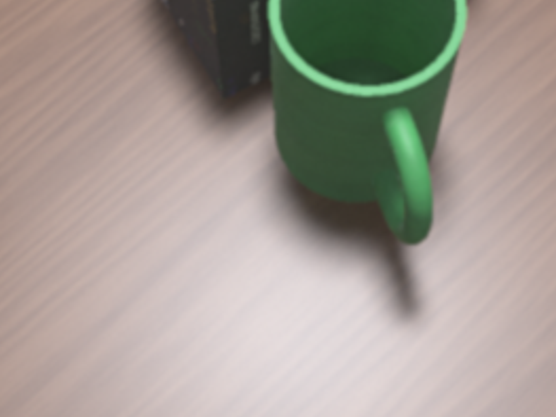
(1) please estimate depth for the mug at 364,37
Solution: 46.3 centimetres
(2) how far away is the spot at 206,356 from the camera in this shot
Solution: 43.3 centimetres
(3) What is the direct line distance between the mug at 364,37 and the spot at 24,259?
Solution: 15.9 centimetres
